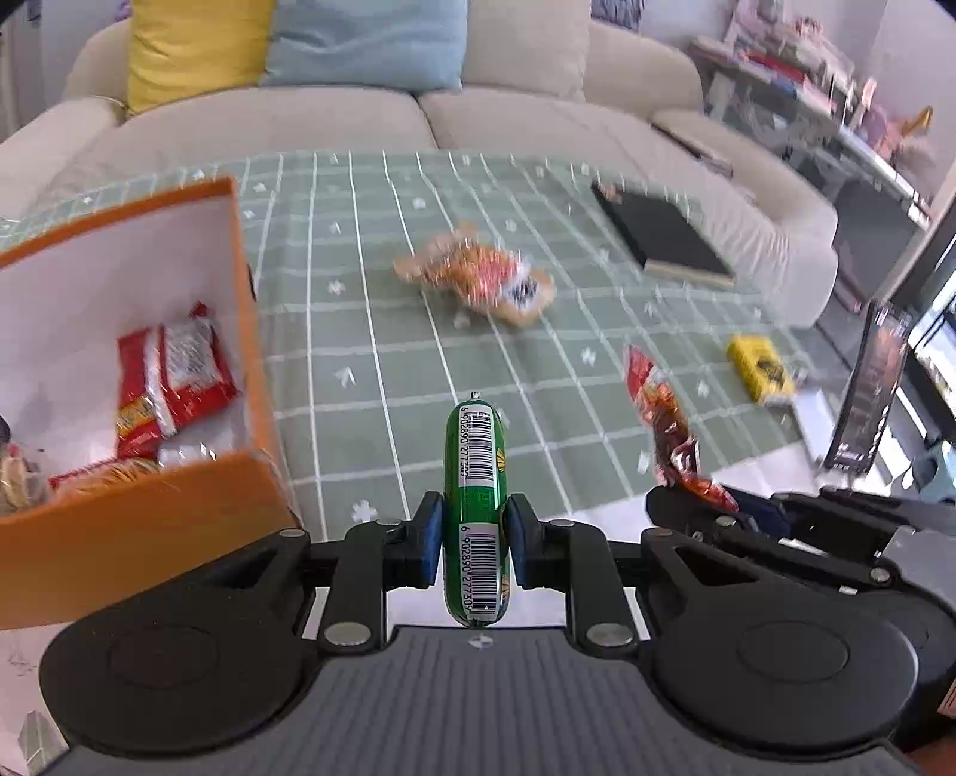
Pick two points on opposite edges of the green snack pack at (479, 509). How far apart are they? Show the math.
True size ≈ 1.7 cm
Opposite edges: (445, 511), (502, 508)
Apparent size = √((502 - 445)² + (511 - 508)²) = 57 px
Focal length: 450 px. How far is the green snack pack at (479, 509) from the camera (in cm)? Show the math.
Distance from the camera = focal length × true size / apparent size = 450 × 1.7 / 57 = 13.4 cm
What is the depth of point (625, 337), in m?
0.37
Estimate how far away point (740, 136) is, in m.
0.98
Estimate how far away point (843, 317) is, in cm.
152.8
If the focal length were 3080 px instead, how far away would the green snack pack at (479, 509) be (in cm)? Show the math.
Distance from the camera = focal length × true size / apparent size = 3080 × 1.7 / 57 = 91.9 cm
